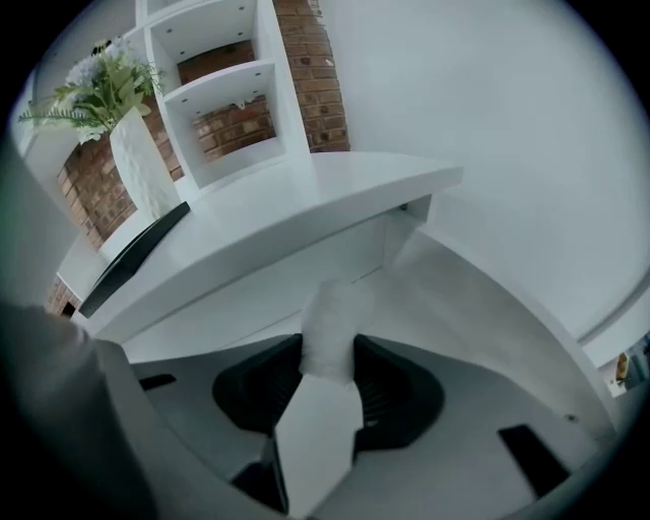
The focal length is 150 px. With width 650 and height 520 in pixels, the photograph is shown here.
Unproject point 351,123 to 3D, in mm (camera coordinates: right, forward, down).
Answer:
(103, 518, -575)

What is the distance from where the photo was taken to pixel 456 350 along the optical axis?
97 millimetres

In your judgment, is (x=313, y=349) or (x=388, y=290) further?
(x=388, y=290)

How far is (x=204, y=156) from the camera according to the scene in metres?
0.422

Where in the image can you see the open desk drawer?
(244, 296)

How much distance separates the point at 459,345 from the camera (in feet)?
0.323

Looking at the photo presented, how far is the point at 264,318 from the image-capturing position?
145mm

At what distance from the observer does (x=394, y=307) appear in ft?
0.468

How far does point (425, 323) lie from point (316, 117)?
0.764m

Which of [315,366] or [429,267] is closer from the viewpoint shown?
[315,366]

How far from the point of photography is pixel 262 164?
1.084 feet

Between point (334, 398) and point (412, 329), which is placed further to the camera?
point (412, 329)

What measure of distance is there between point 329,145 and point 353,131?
0.405ft

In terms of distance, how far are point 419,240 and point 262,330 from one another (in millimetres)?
180

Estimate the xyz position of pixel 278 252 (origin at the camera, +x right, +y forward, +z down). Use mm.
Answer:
(-22, 66, -3)

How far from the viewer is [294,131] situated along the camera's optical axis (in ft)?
0.998

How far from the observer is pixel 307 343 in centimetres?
9.1

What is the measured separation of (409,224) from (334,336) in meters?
0.112
